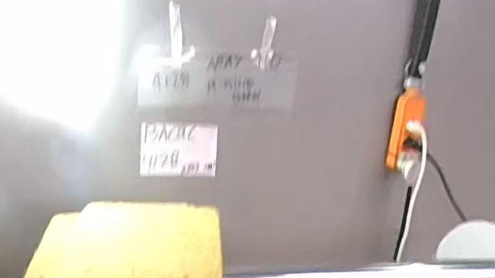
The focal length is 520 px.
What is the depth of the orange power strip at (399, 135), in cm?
111.8
